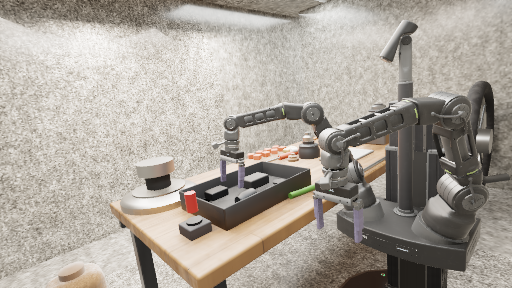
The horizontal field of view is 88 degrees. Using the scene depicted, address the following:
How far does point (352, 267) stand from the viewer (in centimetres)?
186.4

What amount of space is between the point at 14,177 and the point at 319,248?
2.543 meters

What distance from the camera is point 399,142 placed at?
1.047m

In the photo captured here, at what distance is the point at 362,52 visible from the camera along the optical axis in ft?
11.615

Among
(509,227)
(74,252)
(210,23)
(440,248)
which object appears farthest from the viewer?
(210,23)

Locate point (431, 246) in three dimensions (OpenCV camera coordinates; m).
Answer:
(0.578, 0.337, 0.880)

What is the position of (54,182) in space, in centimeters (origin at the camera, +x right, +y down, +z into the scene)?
(-178.6, 34.1, 237.1)

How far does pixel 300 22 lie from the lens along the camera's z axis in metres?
4.136

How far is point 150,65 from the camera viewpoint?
286.4 cm

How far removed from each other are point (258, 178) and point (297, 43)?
12.077 feet

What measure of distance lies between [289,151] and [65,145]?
2003 mm

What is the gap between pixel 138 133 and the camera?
111.38 inches

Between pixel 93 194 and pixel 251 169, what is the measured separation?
1.923 m

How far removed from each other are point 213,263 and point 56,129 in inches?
90.78

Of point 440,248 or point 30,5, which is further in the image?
point 30,5

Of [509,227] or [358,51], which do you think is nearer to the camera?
[509,227]

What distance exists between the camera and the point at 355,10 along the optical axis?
11.465ft

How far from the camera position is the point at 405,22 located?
0.936 m

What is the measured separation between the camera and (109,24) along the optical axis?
8.452 feet

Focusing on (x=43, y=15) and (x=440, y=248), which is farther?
(x=43, y=15)

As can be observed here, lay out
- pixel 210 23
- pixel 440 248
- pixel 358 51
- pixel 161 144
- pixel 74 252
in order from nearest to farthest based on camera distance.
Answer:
pixel 440 248 < pixel 74 252 < pixel 161 144 < pixel 210 23 < pixel 358 51

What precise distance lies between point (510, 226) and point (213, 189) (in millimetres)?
2433

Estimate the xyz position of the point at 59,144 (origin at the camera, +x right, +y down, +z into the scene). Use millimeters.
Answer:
(-1746, 4, 2377)
